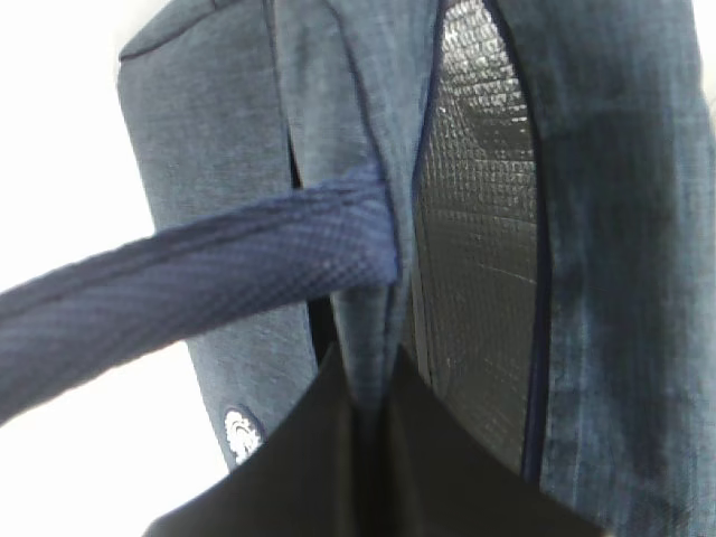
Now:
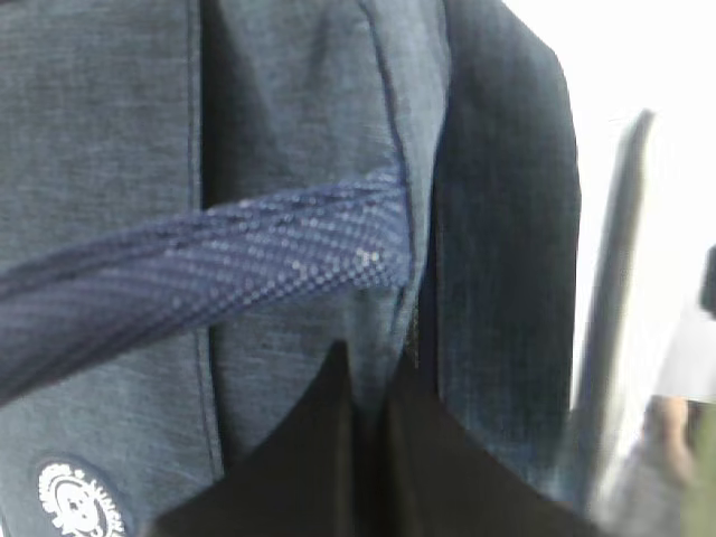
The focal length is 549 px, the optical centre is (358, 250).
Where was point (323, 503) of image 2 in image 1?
on the gripper
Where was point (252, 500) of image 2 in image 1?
on the gripper
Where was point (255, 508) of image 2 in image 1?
on the gripper
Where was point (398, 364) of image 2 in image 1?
on the gripper
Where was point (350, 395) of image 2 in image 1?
on the gripper
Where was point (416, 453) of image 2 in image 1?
on the gripper
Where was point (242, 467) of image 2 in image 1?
on the gripper
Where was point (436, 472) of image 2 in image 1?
on the gripper
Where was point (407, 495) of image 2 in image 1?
on the gripper
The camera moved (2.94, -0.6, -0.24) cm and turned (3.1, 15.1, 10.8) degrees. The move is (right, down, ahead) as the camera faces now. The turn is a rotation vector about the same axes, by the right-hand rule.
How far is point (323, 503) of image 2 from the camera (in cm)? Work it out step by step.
In image 1: it moves with the camera, so can't triangulate
Depth ~ 6.3 cm
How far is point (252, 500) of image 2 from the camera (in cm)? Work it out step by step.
In image 1: it moves with the camera, so can't triangulate
Depth ~ 6.3 cm
